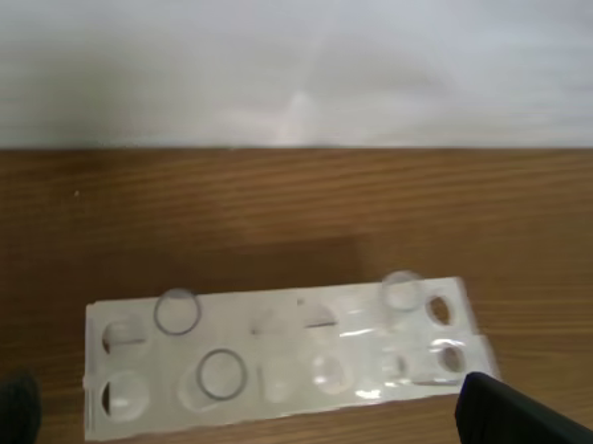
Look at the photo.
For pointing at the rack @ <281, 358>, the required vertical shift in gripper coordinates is down.
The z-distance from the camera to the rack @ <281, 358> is 7.5 inches.
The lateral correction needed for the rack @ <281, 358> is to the right.
